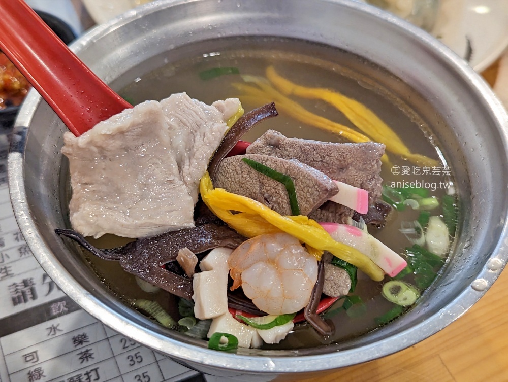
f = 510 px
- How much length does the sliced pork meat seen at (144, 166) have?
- approximately 77 mm
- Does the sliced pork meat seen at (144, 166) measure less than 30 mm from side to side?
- nope
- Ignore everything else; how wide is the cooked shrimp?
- approximately 27 mm
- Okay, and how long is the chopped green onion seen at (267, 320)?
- approximately 20 mm
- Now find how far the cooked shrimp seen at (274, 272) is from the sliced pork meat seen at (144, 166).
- approximately 65 mm
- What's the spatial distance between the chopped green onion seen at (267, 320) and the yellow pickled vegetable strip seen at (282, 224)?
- approximately 34 mm
